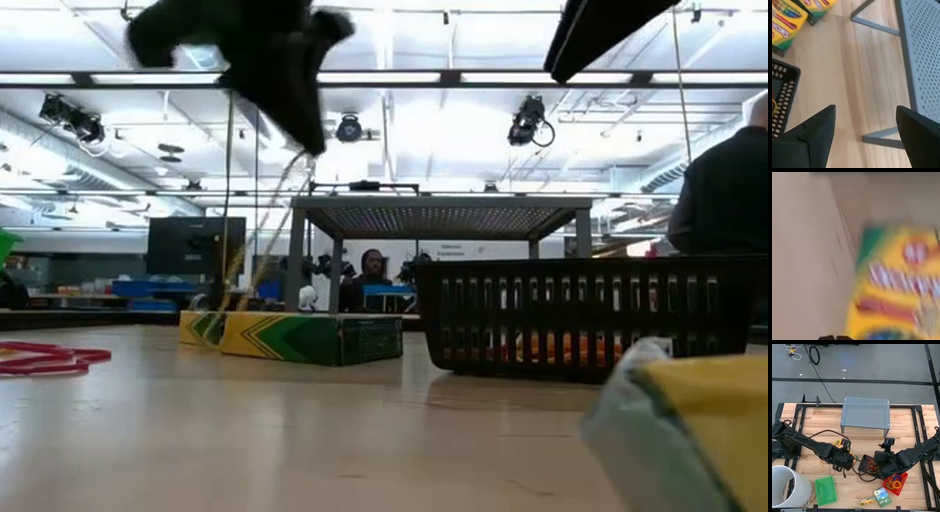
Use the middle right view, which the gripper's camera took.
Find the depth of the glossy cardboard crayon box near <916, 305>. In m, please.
0.207
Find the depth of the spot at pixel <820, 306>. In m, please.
0.262
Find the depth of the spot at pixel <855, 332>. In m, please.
0.220
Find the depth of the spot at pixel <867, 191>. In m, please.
0.251
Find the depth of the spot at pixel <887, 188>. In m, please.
0.245
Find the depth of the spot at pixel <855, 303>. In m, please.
0.220
